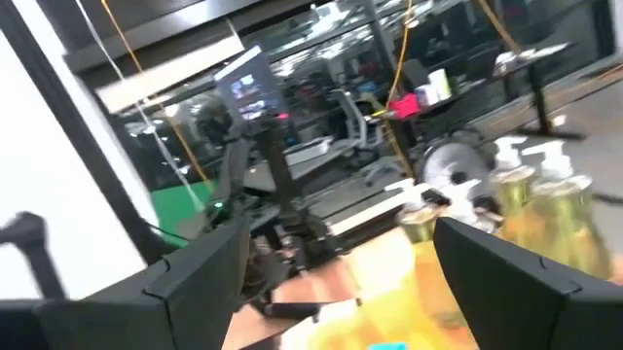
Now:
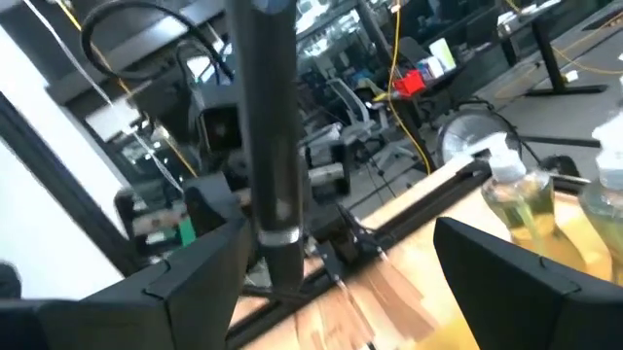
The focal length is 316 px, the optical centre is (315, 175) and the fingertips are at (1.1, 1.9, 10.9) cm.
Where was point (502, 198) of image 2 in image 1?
[410, 222]
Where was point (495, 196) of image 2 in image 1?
[405, 220]
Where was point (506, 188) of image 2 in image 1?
[412, 215]
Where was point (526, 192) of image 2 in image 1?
[423, 220]
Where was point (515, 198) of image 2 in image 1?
[417, 222]
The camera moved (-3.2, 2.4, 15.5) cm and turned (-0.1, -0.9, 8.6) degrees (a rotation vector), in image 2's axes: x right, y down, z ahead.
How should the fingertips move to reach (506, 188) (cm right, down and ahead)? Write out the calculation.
Same point in image 1: (412, 215)
Lens distortion: small
Without the rotation = (412, 215) rotated by (0.1, 0.9, -8.6) degrees = (422, 199)
Shift in x = 422 − 506 = -84 px
Pixels from centre = 422 − 315 = 107 px
Depth = (focal length × move right − pixels from centre × move ahead) / shift = (316 × (-3.2) − 107 × 15.5) / (-84) = (-1011.2 − 1658.5) / (-84) = -2669.7 / (-84) = 31.8 cm
Right of the camera ≈ 19.4 cm
Down from the camera ≈ 1.3 cm
Offset = (right, down, depth) − fingertips = (19.4, 1.3, 31.8) − (1.1, 1.9, 10.9) = (18.3, -0.6, 20.9) cm
Between the fingers? no
